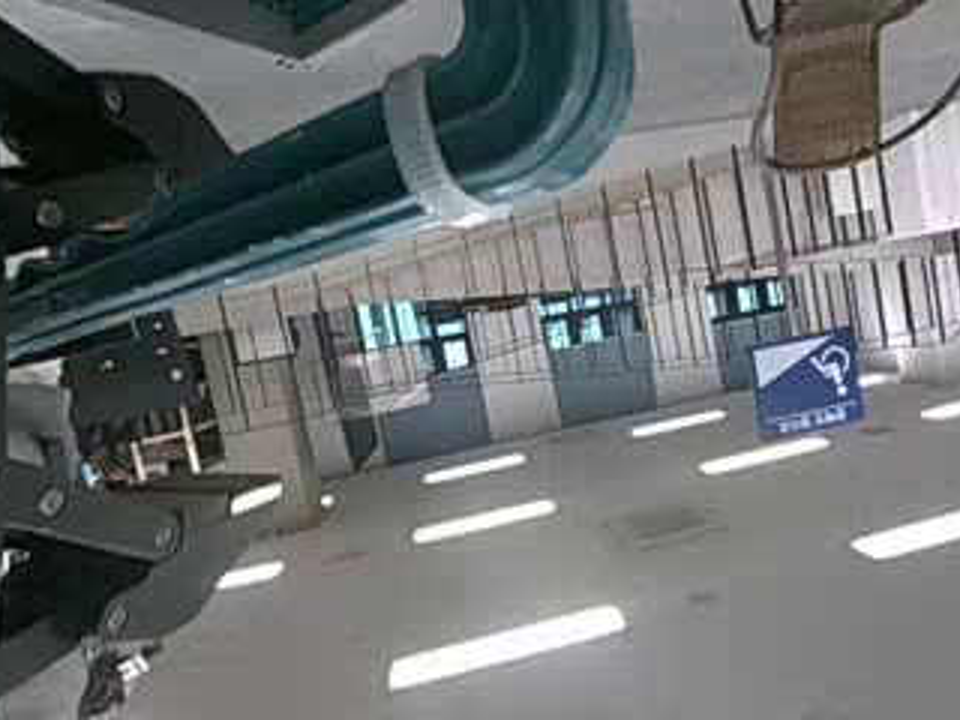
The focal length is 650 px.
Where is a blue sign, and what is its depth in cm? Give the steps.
Pixel: (808, 385)
Edge pixels: (797, 337), (816, 431)
Apparent span = √((816 − 797)² + (431 − 337)²) = 96 px
Actual span ≈ 55.8 cm
Distance = focal length × actual span ÷ apparent span = 650 × 55.8 ÷ 96 = 377.8 cm
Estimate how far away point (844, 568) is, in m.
3.524
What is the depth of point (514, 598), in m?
4.084
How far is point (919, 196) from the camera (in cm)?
451.6
